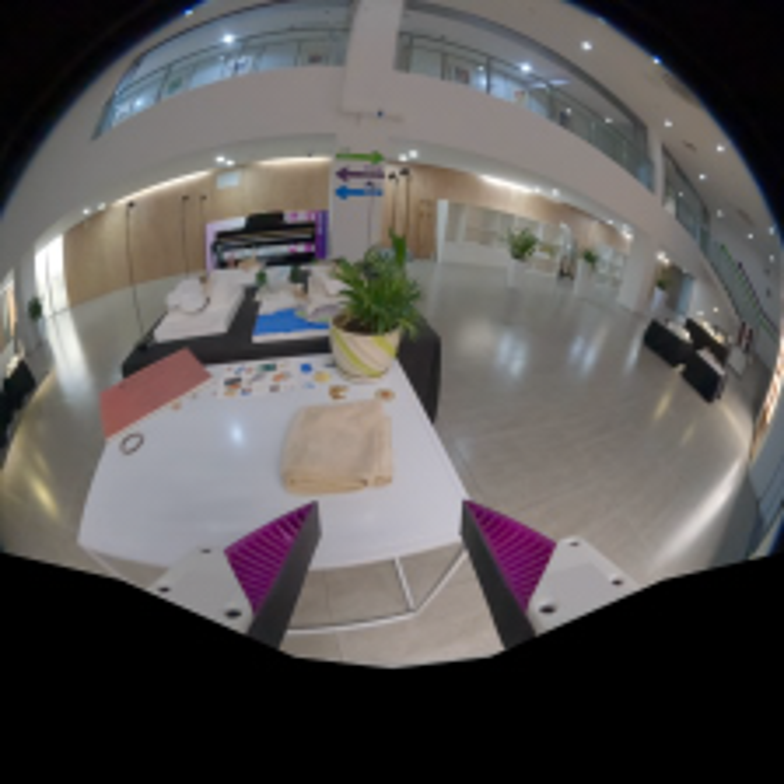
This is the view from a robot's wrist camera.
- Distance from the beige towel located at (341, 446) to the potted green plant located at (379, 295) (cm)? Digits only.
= 33.9
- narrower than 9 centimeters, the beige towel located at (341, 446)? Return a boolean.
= false
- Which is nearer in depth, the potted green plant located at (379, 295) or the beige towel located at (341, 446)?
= beige towel
